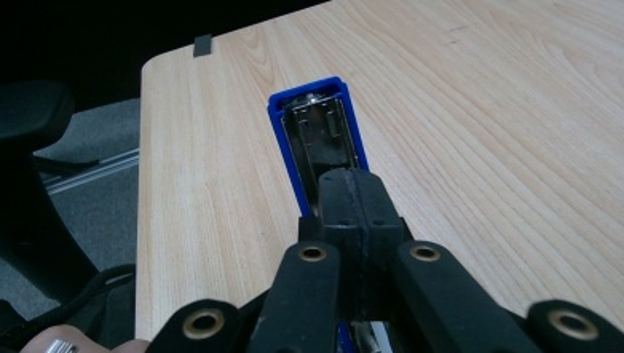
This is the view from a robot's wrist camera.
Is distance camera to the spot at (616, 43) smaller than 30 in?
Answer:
yes
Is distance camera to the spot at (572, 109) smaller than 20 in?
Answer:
yes
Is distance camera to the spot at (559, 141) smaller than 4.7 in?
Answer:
no
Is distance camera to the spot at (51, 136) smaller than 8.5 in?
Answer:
no
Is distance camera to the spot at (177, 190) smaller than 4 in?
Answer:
no
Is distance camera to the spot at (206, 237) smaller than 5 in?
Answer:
no
